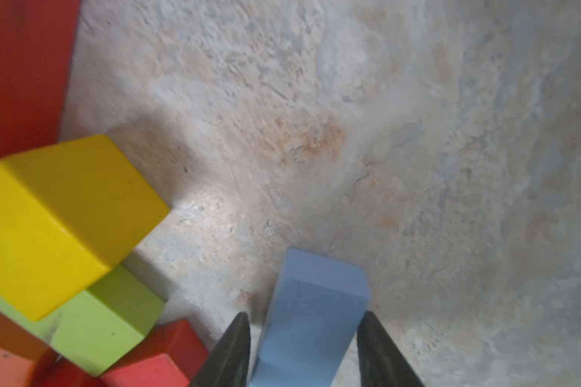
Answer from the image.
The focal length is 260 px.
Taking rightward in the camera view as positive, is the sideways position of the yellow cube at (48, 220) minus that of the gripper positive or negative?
negative
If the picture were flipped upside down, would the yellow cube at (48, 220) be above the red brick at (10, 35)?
yes
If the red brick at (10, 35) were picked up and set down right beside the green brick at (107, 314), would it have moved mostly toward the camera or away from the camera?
away from the camera
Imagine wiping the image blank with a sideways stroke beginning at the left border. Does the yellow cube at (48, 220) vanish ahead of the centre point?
yes
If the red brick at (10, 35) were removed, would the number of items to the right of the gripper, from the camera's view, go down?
no
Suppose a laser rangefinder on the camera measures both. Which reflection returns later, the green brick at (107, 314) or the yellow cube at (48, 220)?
the green brick
